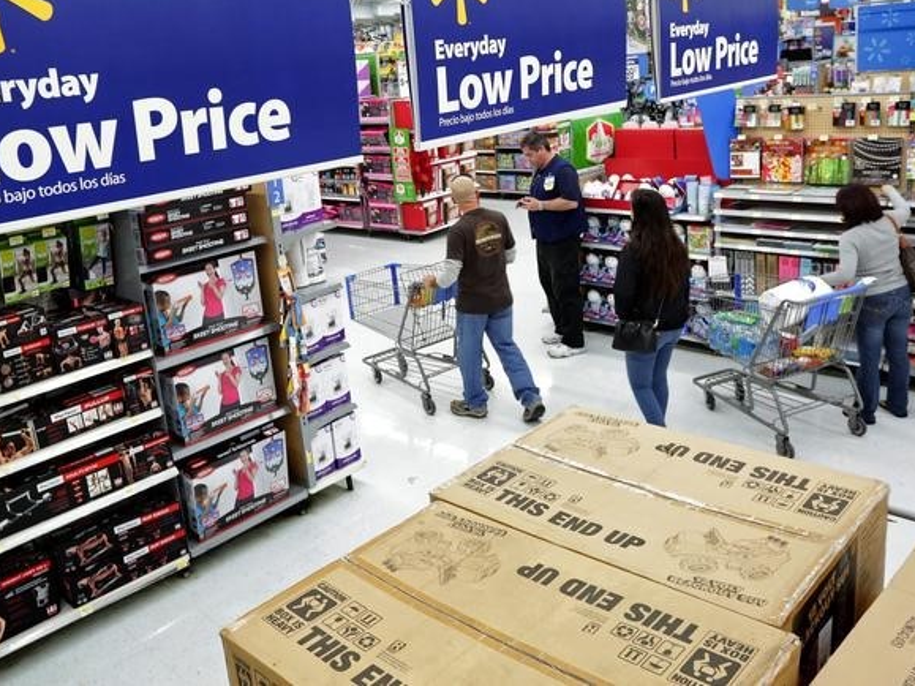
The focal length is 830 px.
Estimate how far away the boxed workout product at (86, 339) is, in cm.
378.7
